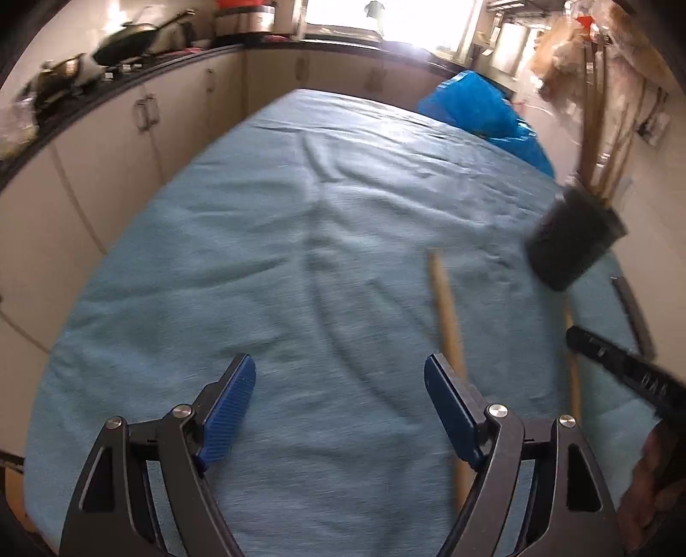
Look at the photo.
I want the one farther from the camera, the spot at (277, 479) or the spot at (461, 212).
=> the spot at (461, 212)
From this vantage point, how far off is the spot at (543, 410)? Measure in centimeters.
=> 12.9 cm
Does the gap between the lens and the spot at (486, 427) exceed 3 cm?
=> yes
If I'm looking through this camera, how far away is the spot at (491, 115)? Measure in centimeters.
=> 55.6 cm
